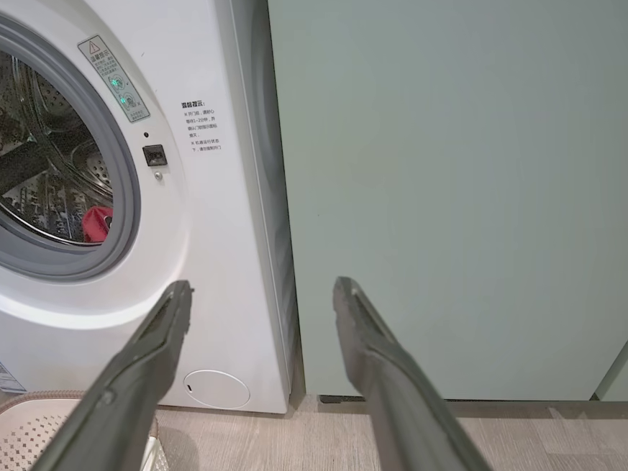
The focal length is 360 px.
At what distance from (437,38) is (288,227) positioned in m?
0.239

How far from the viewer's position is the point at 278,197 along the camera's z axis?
1.289ft

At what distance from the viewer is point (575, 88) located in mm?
314

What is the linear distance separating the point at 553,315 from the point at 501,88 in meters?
0.289

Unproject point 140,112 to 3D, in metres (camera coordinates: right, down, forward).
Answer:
(-0.173, -0.123, 0.328)

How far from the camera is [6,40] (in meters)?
0.283

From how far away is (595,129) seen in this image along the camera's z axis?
33.3 centimetres

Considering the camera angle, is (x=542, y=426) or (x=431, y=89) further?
(x=542, y=426)

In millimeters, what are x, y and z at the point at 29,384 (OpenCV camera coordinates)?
(-548, 291, 594)

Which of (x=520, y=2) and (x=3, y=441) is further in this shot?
(x=3, y=441)

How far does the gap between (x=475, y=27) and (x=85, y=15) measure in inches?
12.84

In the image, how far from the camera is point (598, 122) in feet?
1.083

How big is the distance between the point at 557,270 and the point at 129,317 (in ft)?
1.763

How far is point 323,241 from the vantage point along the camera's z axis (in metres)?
0.397

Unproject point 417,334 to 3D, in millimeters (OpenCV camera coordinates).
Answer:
(130, 129, 477)

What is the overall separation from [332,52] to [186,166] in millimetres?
171

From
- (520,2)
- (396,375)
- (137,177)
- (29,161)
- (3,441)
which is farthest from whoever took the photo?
(29,161)

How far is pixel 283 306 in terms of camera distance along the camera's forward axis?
19.66 inches

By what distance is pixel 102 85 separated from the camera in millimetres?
313

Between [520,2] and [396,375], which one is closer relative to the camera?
[396,375]

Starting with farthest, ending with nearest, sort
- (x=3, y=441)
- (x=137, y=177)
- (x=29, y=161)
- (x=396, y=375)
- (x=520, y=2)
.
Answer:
(x=29, y=161) → (x=3, y=441) → (x=137, y=177) → (x=520, y=2) → (x=396, y=375)

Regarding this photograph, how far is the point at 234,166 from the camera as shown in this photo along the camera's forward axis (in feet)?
1.120

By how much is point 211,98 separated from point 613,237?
0.424 metres
